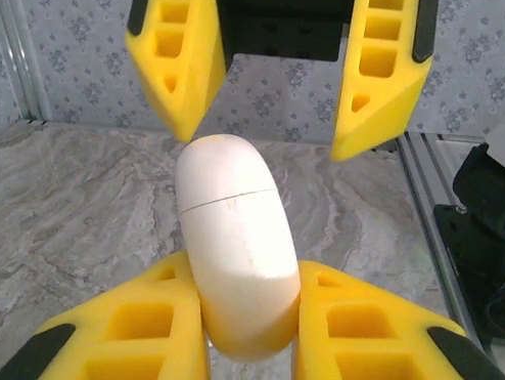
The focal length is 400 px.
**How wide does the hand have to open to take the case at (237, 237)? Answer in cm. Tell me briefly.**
The real width of the case at (237, 237) is roughly 1.9 cm.

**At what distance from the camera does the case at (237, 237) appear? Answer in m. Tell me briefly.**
From the viewpoint of this photo, the case at (237, 237) is 0.070 m away.

